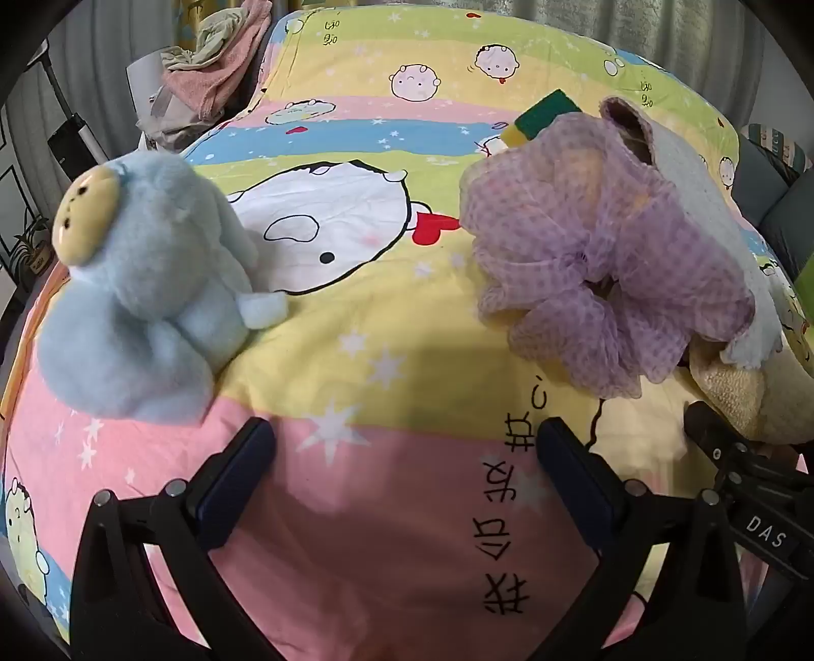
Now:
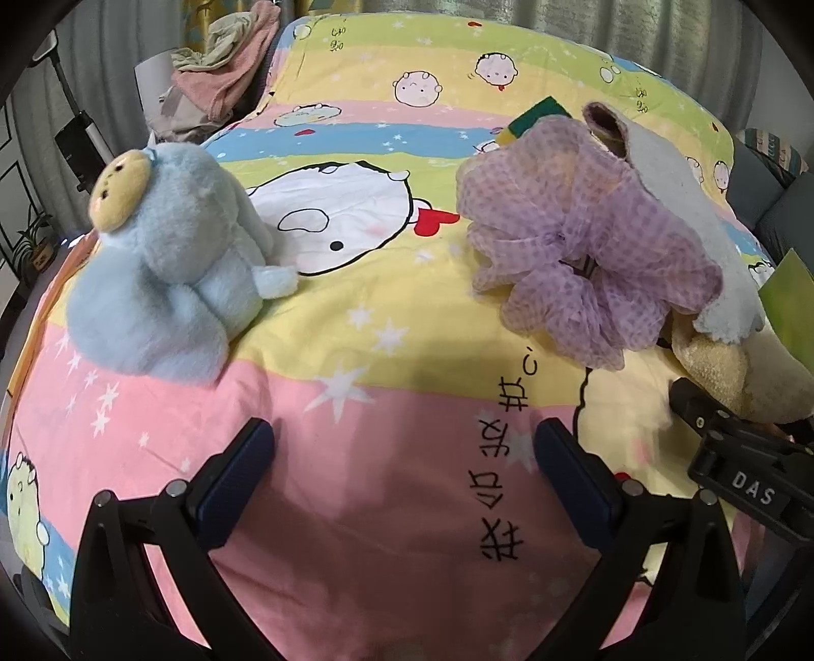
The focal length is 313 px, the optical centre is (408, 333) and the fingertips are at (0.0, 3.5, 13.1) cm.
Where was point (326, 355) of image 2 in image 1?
[317, 389]
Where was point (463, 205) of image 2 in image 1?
[469, 219]
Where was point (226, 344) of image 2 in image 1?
[211, 382]
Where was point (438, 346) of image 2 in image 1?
[439, 377]
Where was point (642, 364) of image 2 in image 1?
[659, 389]
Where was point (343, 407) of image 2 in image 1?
[336, 449]
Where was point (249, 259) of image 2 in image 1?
[233, 286]
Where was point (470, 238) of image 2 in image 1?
[476, 256]
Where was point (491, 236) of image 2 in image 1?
[502, 257]
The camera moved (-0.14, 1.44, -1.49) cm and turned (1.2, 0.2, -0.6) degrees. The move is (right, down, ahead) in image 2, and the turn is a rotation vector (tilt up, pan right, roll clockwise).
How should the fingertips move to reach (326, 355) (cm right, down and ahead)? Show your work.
Match in image 1: (317, 389)
Lens distortion: small
Corrected for the turn = (317, 389) rotated by (-1.2, -0.2, 0.6) degrees = (315, 395)
Shift in y = 395 - 355 = 40 px
Pixels from centre = 395 - 333 = 62 px
Depth = (focal length · move down - pixels from centre · move ahead) / shift = (313 · 1.44 - 62 · (-1.49)) / 40 = (450.72 - (-92.38)) / 40 = 543.1 / 40 = 13.6 cm
Right of the camera = (x - centre x) · depth / focal length = (326 - 408) · 13.6 / 313 = -3.6 cm
Down from the camera = (y - centre y) · depth / focal length = (355 - 333) · 13.6 / 313 = 1.0 cm
Offset = (right, down, depth) - fingertips = (-3.6, 1.0, 13.6) - (0.0, 3.5, 13.1) = (-3.6, -2.5, 0.5) cm
Would the fingertips close on that exact spot? no
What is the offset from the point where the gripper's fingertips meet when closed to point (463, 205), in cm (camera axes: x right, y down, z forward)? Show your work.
Match in image 1: (469, 219)
Lens distortion: too large to triangulate
Depth ≈ 12.0 cm
Right of the camera ≈ 2.3 cm
Down from the camera ≈ -5.3 cm
Offset = (right, down, depth) - fingertips = (2.3, -5.3, 12.0) - (0.0, 3.5, 13.1) = (2.3, -8.8, -1.1) cm
Would the fingertips close on that exact spot? no
